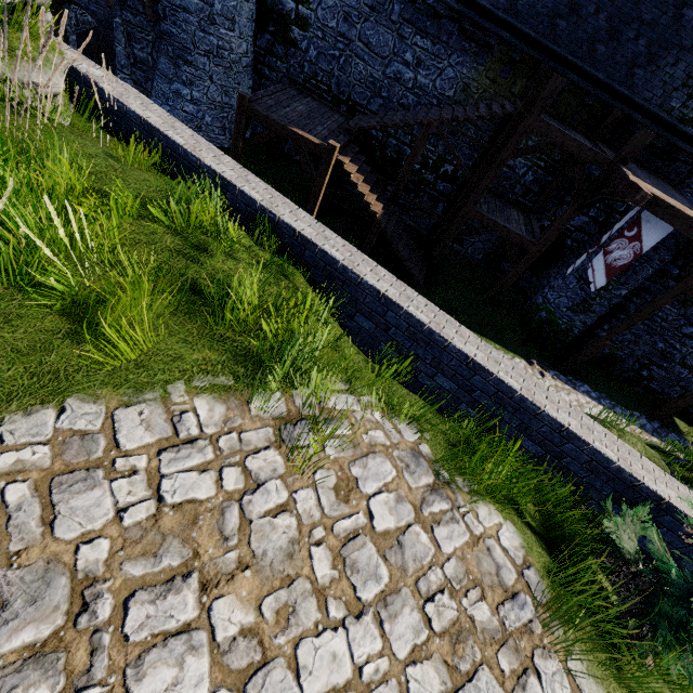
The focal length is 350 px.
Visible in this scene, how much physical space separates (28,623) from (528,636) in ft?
10.8

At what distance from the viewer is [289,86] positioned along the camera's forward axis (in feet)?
42.2

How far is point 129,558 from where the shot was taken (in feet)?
6.81

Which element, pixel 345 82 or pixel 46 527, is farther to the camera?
pixel 345 82

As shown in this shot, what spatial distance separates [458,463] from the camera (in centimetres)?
373

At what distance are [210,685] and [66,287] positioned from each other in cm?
310

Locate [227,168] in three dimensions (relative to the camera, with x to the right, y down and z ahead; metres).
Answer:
(-1.79, -2.69, 5.24)

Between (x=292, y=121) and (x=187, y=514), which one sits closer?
(x=187, y=514)

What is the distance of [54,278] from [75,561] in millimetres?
2303

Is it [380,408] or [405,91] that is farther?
[405,91]

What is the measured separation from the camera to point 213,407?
9.32ft

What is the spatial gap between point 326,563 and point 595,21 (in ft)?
53.5

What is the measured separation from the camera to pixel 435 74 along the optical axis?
12992mm

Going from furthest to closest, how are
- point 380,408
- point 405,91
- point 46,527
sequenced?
point 405,91 → point 380,408 → point 46,527

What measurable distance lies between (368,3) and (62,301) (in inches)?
602

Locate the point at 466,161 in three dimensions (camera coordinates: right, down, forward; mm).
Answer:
(5061, -7809, 14656)

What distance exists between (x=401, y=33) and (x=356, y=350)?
45.5 ft

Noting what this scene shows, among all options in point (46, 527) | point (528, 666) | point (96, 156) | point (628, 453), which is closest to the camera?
point (46, 527)

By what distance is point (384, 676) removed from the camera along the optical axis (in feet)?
7.20

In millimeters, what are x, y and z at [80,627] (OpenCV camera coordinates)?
(-1406, 1486, 1833)

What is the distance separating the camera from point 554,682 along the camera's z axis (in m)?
2.55

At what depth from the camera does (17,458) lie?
2.17 metres

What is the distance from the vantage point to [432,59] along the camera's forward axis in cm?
1273
